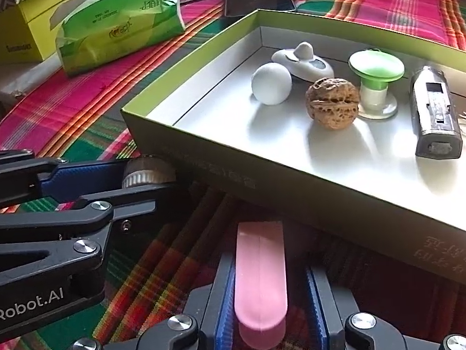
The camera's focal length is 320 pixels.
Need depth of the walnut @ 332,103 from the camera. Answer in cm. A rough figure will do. Approx. 16 cm
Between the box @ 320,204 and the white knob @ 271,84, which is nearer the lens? The box
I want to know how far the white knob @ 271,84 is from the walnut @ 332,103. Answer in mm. Approx. 42 mm
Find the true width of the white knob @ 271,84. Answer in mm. Approx. 25 mm
